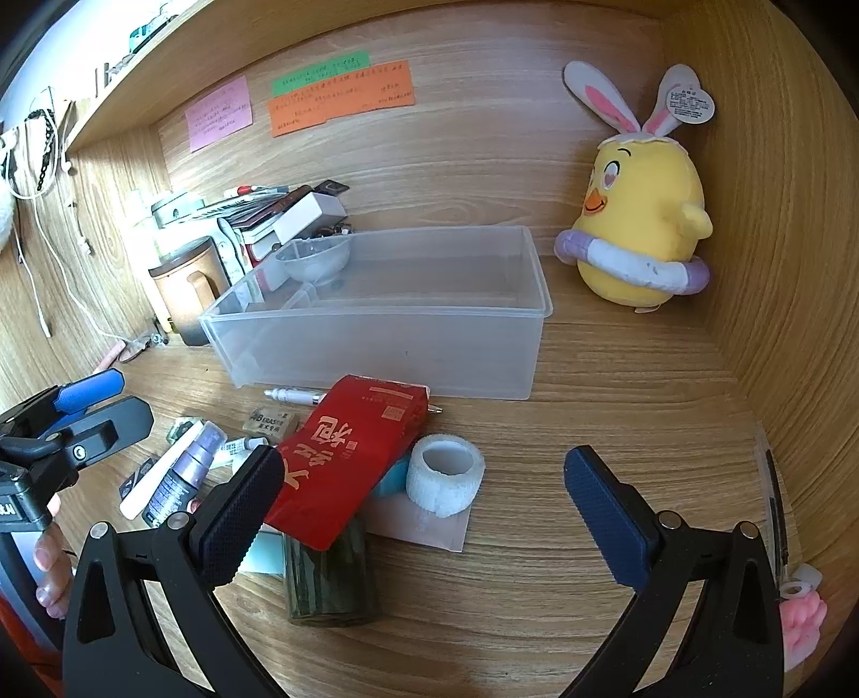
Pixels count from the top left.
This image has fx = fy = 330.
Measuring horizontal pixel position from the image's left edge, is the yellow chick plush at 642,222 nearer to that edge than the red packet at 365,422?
No.
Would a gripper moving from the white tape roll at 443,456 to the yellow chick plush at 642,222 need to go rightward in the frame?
Yes.
